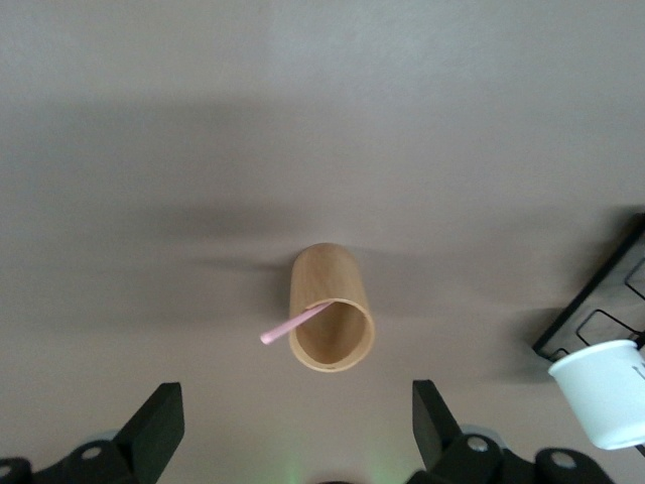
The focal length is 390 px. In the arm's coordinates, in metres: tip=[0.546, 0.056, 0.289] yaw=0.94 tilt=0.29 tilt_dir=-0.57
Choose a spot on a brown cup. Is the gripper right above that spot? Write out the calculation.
Brown cup: pixel (328, 277)
Going straight down, the gripper lands at: (306, 194)
Gap right in the picture ~ 0.019 m
Gap up in the picture ~ -0.060 m
Picture right, in the arm's axes = (cos(yaw), sin(yaw)) = (cos(0.94), sin(0.94)) = (0.590, 0.808)
Picture up, in the arm's axes = (-sin(yaw), cos(yaw)) = (-0.808, 0.590)
Move = gap right * picture right + gap up * picture up = 0.019 * (0.590, 0.808) + (-0.060) * (-0.808, 0.590) = (0.060, -0.020) m
Goal = tip + move = (0.546, 0.056) + (0.060, -0.020) = (0.606, 0.036) m
Length of the move = sqrt(0.060**2 + (-0.020)**2) = 0.063 m
Lined up (within 0.02 m)? 0.063 >= 0.02, so no
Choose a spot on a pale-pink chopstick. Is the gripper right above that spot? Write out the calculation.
Pale-pink chopstick: pixel (292, 326)
Going straight down, the gripper lands at: (306, 194)
Gap right in the picture ~ -0.013 m
Gap up in the picture ~ -0.077 m
Picture right, in the arm's axes = (cos(yaw), sin(yaw)) = (cos(0.94), sin(0.94)) = (0.590, 0.808)
Picture up, in the arm's axes = (-sin(yaw), cos(yaw)) = (-0.808, 0.590)
Move = gap right * picture right + gap up * picture up = -0.013 * (0.590, 0.808) + (-0.077) * (-0.808, 0.590) = (0.055, -0.056) m
Goal = tip + move = (0.546, 0.056) + (0.055, -0.056) = (0.601, 0.000) m
Length of the move = sqrt(0.055**2 + (-0.056)**2) = 0.078 m
Lined up (within 0.02 m)? 0.078 >= 0.02, so no
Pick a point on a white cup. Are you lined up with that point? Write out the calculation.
White cup: pixel (605, 393)
Going straight down, the gripper lands at: (306, 194)
Gap right in the picture ~ 0.299 m
Gap up in the picture ~ -0.177 m
Picture right, in the arm's axes = (cos(yaw), sin(yaw)) = (cos(0.94), sin(0.94)) = (0.590, 0.808)
Picture up, in the arm's axes = (-sin(yaw), cos(yaw)) = (-0.808, 0.590)
Move = gap right * picture right + gap up * picture up = 0.299 * (0.590, 0.808) + (-0.177) * (-0.808, 0.590) = (0.319, 0.137) m
Goal = tip + move = (0.546, 0.056) + (0.319, 0.137) = (0.865, 0.193) m
Length of the move = sqrt(0.319**2 + 0.137**2) = 0.347 m
Lined up (within 0.02 m)? 0.347 >= 0.02, so no
